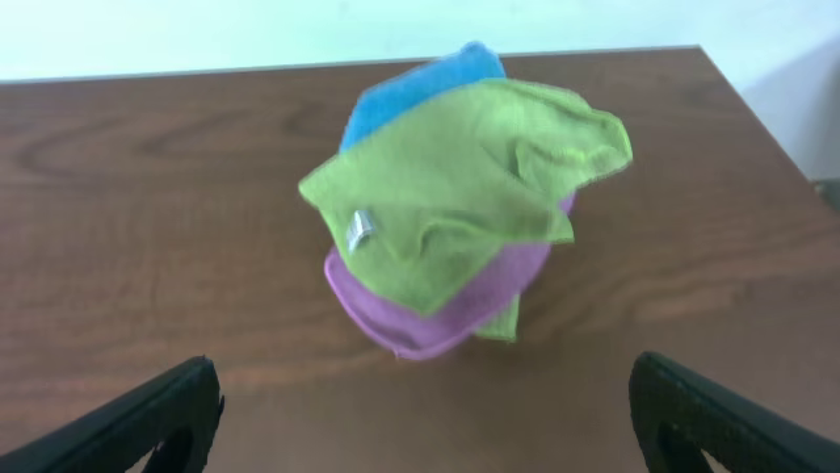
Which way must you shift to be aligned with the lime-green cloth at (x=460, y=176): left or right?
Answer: Right, as far as I can tell.
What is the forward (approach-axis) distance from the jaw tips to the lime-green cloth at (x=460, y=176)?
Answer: 21.2 cm forward.
